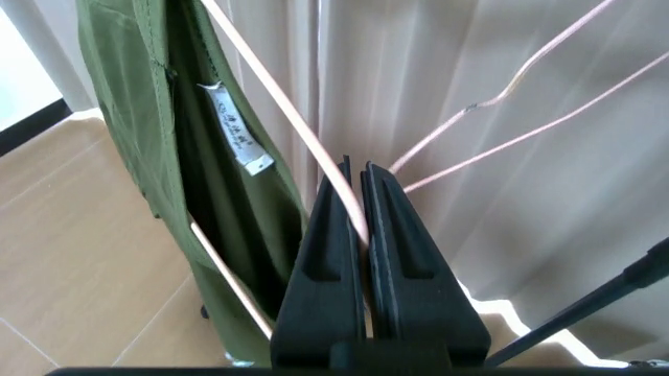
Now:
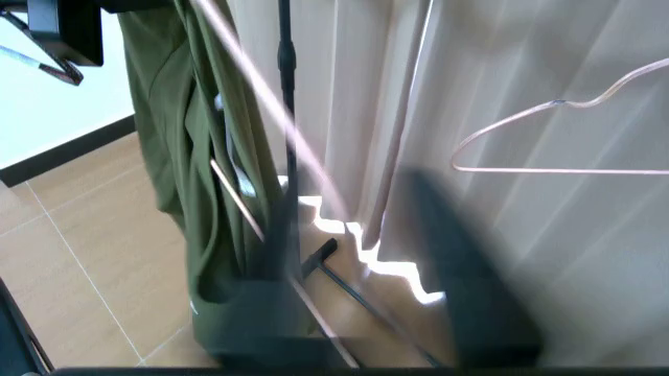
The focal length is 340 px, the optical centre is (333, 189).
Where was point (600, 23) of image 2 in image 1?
out of view
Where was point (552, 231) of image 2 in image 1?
[468, 181]
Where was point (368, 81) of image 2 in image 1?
[270, 58]
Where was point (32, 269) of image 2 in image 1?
out of view
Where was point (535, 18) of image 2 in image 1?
out of view
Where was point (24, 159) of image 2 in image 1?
out of view
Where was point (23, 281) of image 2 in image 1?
out of view
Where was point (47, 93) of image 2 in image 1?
out of view
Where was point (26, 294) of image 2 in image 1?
out of view
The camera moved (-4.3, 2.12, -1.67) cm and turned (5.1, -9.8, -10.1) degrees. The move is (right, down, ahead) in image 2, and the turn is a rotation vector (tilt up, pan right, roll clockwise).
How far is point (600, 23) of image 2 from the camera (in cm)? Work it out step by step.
Match in image 1: out of view, so can't triangulate
Depth ~ 46.3 cm
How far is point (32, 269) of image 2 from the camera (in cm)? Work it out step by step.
Match in image 1: out of view, so can't triangulate
Depth ~ 120.1 cm
